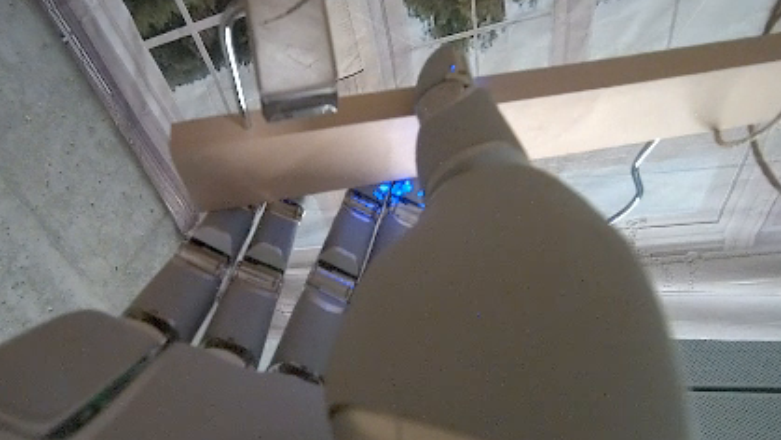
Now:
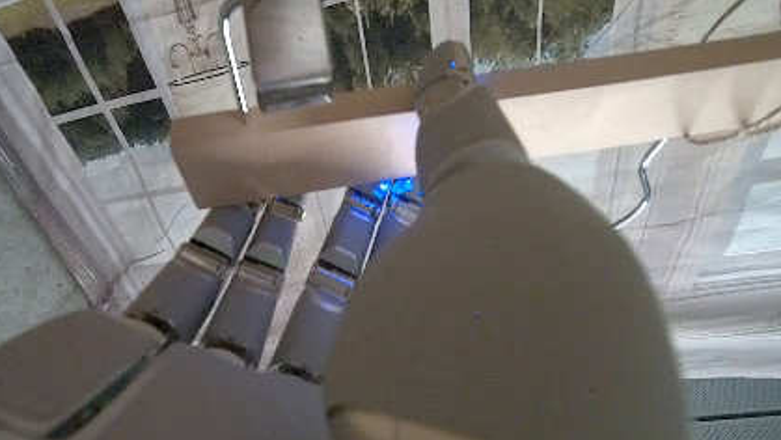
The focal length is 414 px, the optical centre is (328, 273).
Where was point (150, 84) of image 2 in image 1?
[236, 1]
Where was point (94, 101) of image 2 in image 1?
[183, 22]
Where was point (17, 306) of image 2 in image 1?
[117, 228]
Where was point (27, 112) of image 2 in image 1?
[121, 37]
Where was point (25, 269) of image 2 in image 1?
[121, 194]
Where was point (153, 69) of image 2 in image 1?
out of view
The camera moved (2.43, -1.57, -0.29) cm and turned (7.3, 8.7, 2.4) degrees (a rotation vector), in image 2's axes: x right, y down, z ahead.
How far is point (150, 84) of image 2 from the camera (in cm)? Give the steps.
Same point in image 1: (236, 1)
Lens distortion: small, but non-square pixels can throw off triangulation
Depth ≈ 52.8 cm
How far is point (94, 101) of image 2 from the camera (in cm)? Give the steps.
Same point in image 1: (183, 22)
Lens distortion: small, but non-square pixels can throw off triangulation
Depth ≈ 54.9 cm
